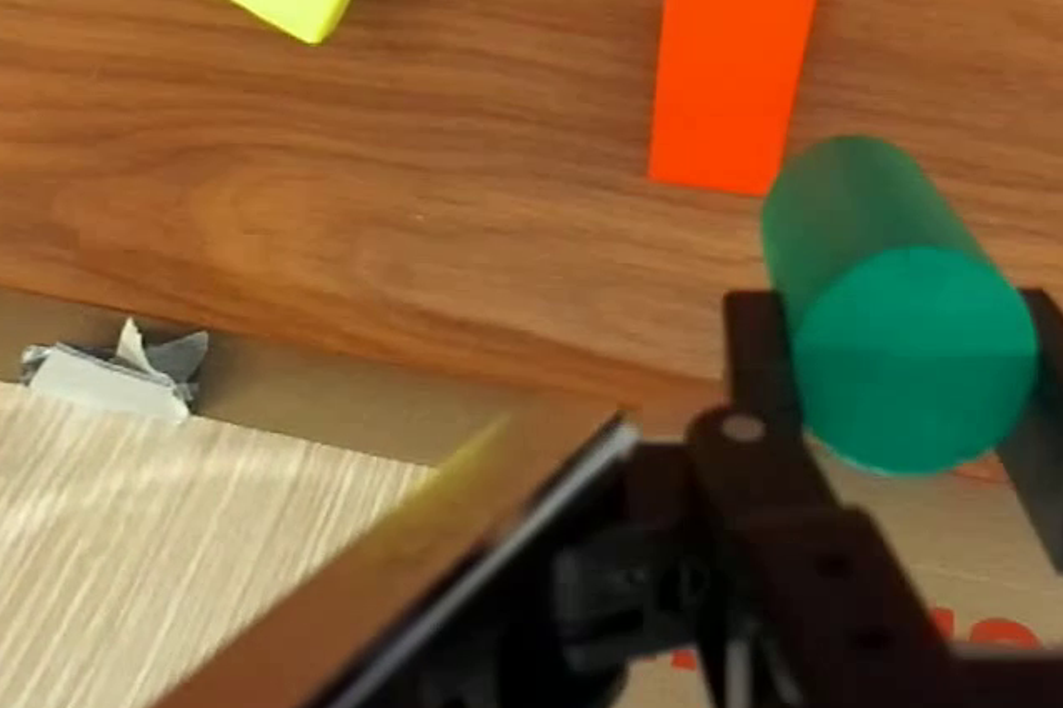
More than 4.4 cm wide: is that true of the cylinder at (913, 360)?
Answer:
No
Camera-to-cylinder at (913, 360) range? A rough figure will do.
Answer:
15 cm
